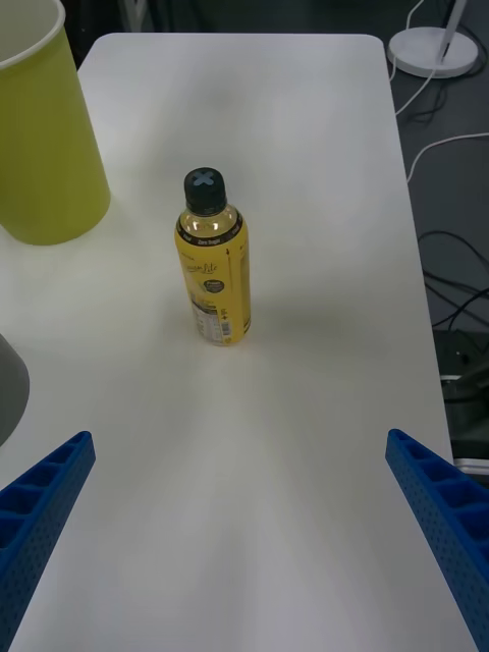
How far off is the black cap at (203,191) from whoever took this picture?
about 29.1 cm

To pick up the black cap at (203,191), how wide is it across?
about 2.9 cm

